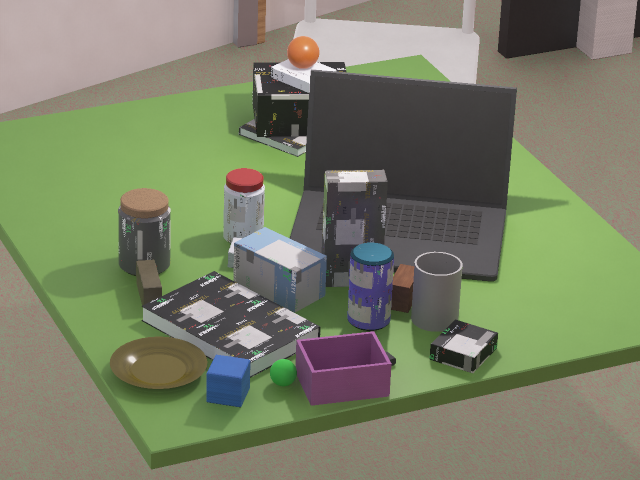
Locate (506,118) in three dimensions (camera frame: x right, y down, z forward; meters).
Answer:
(0.306, -0.199, 3.882)

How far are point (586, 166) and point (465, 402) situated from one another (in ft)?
3.876

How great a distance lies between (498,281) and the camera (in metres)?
3.748

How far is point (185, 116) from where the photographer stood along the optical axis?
4218mm

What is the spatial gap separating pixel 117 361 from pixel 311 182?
2.041ft

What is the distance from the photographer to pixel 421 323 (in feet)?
11.844

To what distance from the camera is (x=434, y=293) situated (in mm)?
3576

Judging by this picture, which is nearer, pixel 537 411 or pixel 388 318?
pixel 388 318

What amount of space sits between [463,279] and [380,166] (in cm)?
29.1

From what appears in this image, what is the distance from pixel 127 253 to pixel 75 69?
8.850ft

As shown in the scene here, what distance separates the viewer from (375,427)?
16.415 feet

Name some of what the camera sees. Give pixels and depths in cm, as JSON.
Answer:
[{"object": "plate", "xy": [158, 362], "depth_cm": 349.7}, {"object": "block", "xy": [148, 281], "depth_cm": 362.8}]

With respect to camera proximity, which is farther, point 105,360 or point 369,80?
point 369,80

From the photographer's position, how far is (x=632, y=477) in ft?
15.997

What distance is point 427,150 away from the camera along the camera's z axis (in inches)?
154.19

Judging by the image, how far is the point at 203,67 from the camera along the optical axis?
256.64 inches

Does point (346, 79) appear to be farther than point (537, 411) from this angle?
No

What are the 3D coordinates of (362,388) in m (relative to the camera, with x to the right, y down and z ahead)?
(0.062, 0.215, 3.427)
